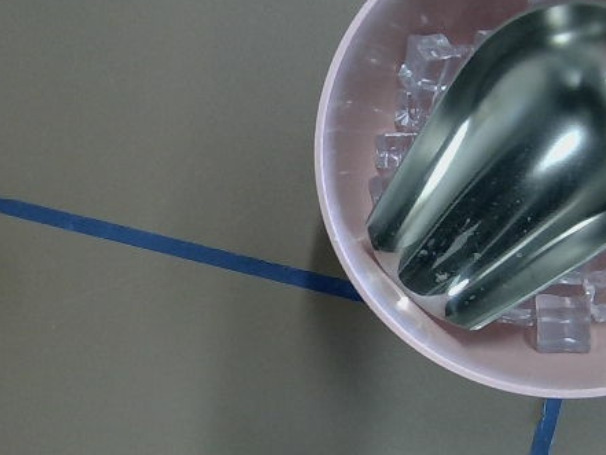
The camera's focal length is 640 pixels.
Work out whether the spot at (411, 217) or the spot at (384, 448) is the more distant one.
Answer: the spot at (384, 448)
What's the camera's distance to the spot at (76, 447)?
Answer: approx. 373mm
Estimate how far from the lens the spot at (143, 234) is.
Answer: approx. 376mm
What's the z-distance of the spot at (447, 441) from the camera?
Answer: approx. 340mm
